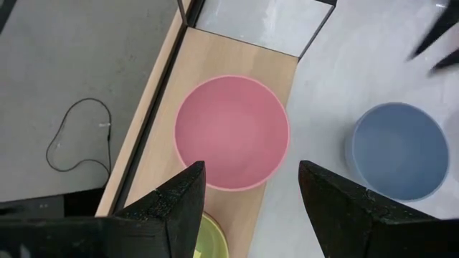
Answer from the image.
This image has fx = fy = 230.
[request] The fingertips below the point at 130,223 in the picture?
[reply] No.
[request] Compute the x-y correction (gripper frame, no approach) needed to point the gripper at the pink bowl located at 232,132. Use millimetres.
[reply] 9 millimetres to the left, 71 millimetres down.
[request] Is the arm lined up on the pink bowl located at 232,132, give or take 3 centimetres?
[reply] No.
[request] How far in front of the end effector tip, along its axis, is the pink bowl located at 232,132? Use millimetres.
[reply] 244 millimetres.
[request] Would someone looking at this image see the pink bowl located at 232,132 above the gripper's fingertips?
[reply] Yes.
